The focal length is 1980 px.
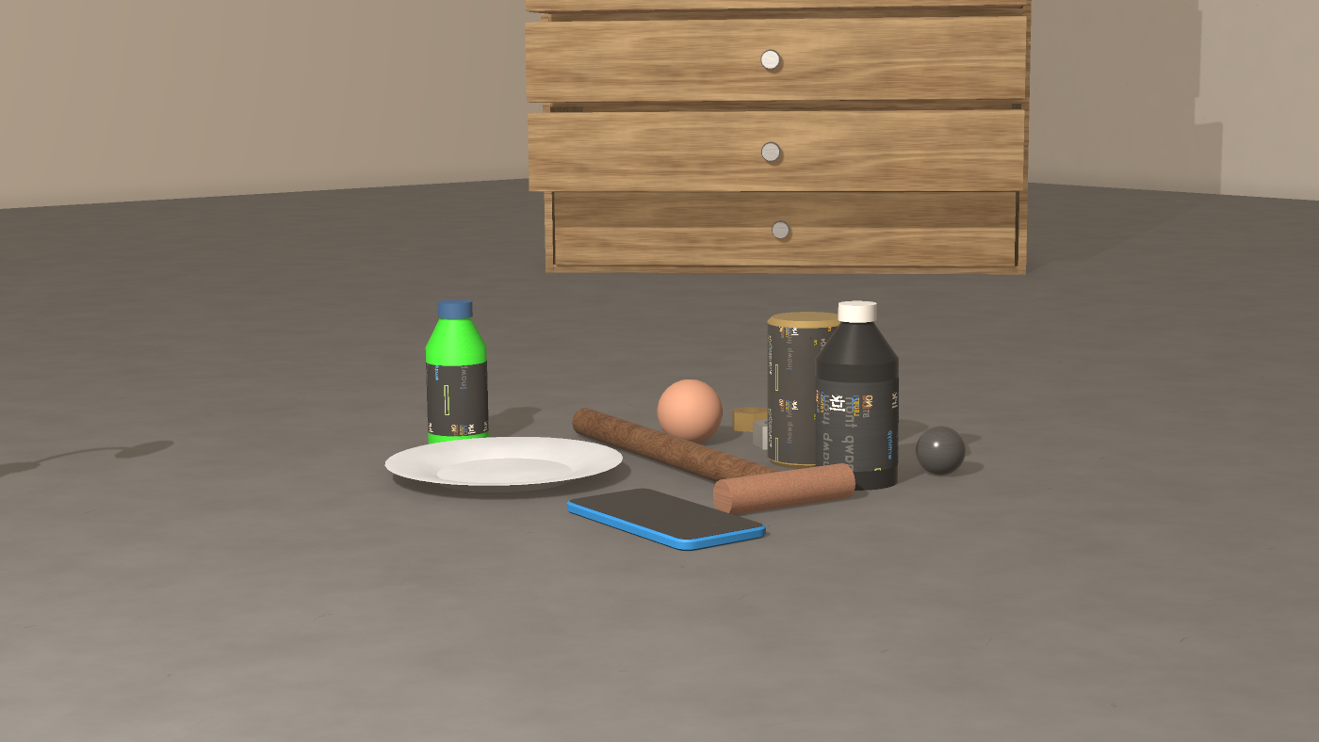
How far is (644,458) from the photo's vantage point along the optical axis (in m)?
1.670

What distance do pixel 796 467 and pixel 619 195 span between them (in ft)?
4.742

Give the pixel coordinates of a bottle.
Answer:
[456,376]

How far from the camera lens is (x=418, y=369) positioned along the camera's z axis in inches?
84.38

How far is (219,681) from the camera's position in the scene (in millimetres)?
1090

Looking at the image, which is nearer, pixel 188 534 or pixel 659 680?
pixel 659 680

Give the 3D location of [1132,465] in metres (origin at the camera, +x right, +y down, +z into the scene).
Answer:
(0.387, 0.077, 1.620)

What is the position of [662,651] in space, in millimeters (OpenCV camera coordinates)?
(2, 161, 1136)

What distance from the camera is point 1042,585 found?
1.266m

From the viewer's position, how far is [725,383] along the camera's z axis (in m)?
2.033

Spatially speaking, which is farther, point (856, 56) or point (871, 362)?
point (856, 56)

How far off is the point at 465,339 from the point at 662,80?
1.163m

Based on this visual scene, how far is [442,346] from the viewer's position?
5.529 ft

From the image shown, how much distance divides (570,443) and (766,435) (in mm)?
169

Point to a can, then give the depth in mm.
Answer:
(794,384), 1606 mm

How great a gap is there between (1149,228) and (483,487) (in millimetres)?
2407

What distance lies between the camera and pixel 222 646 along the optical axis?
1.154 m

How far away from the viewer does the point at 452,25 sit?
199.59 inches

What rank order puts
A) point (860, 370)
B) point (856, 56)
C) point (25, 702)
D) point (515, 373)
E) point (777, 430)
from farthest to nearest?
point (856, 56)
point (515, 373)
point (777, 430)
point (860, 370)
point (25, 702)
